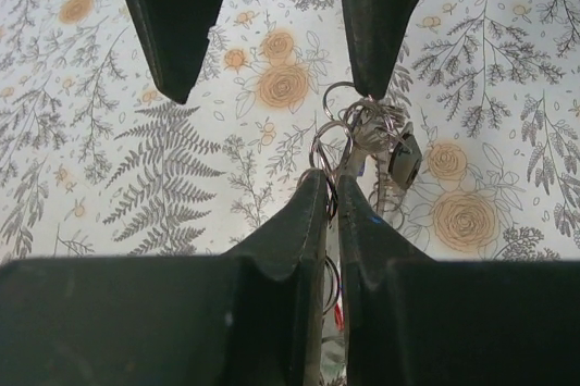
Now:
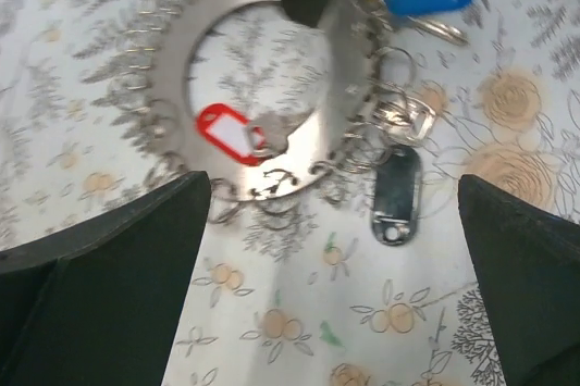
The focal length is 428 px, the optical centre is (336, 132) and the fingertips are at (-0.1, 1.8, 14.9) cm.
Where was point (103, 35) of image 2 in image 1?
[125, 199]
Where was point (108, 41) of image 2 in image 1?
[130, 203]
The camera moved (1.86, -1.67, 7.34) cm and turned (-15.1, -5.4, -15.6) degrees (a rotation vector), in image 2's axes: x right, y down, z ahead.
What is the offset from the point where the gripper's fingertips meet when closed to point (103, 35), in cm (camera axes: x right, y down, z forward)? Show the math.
Same point in image 1: (125, 199)
Lens distortion: small
Corrected for the turn = (125, 199) rotated by (15.1, 5.4, 15.6) degrees = (176, 34)
Shift in x = 176 − 103 = 73 px
Pixels from centre = 176 − 336 = -160 px
Depth = (focal length × move right − pixels from centre × move ahead) / shift = (428 × 1.86 − (-160) × 7.34) / 73 = (796.08 − (-1174.4)) / 73 = 1970.48 / 73 = 27.0 cm
Right of the camera = (x − centre x) × depth / focal length = (103 − 336) × 27.0 / 428 = -14.7 cm
Down from the camera = (y − centre y) × depth / focal length = (35 − 132) × 27.0 / 428 = -6.1 cm
From the fingertips = (right, down, depth) − fingertips = (-14.7, -6.1, 27.0) − (-0.1, 1.8, 14.9) = (-14.6, -7.9, 12.1) cm
Between the fingers? no
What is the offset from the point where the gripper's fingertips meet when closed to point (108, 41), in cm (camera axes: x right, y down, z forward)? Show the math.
Same point in image 1: (130, 203)
Lens distortion: small
Corrected for the turn = (130, 203) rotated by (15.1, 5.4, 15.6) degrees = (180, 39)
Shift in x = 180 − 108 = 72 px
Pixels from centre = 180 − 336 = -156 px
Depth = (focal length × move right − pixels from centre × move ahead) / shift = (428 × 1.86 − (-156) × 7.34) / 72 = (796.08 − (-1145.04)) / 72 = 1941.12 / 72 = 27.0 cm
Right of the camera ≈ -14.5 cm
Down from the camera ≈ -5.8 cm
From the fingertips = (right, down, depth) − fingertips = (-14.5, -5.8, 27.0) − (-0.1, 1.8, 14.9) = (-14.4, -7.6, 12.1) cm
Between the fingers? no
